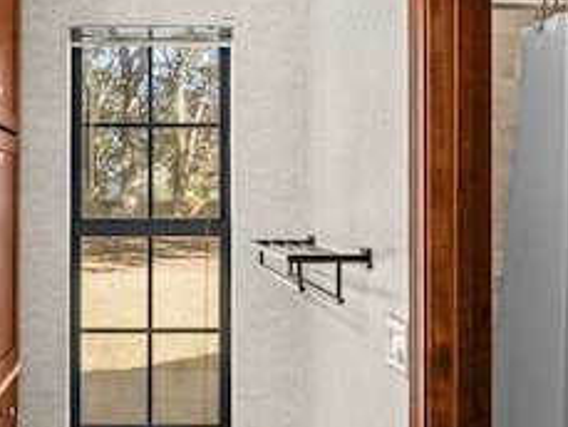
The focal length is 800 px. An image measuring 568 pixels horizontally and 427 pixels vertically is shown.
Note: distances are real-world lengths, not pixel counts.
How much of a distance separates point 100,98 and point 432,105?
1.59 metres

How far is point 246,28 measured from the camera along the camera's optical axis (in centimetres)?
280

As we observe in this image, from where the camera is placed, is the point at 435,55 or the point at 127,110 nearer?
the point at 435,55

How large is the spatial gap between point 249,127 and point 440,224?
1.36 m

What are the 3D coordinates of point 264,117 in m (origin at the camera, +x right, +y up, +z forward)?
(-0.08, 0.34, 2.82)

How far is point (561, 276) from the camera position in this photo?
228 centimetres

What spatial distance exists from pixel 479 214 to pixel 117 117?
162 cm

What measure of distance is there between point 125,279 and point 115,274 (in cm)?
4

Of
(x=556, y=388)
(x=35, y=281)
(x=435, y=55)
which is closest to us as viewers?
(x=435, y=55)

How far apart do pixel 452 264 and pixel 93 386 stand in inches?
67.4

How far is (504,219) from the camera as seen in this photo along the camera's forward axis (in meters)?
2.41

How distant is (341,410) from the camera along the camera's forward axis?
226cm

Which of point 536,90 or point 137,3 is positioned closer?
point 536,90

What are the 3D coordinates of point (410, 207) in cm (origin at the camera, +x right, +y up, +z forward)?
(24, 1, 164)

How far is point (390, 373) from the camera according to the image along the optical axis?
5.92 ft

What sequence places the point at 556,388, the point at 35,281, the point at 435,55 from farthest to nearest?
1. the point at 35,281
2. the point at 556,388
3. the point at 435,55

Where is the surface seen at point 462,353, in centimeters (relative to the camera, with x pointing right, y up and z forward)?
(32, -26, 156)

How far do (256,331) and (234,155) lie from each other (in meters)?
0.63

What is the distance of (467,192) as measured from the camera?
1.57 meters

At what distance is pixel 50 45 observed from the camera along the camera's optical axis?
268 centimetres

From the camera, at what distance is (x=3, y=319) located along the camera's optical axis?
2424mm

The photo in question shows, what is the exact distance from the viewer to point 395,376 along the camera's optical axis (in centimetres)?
177

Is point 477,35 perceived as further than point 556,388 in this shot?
No
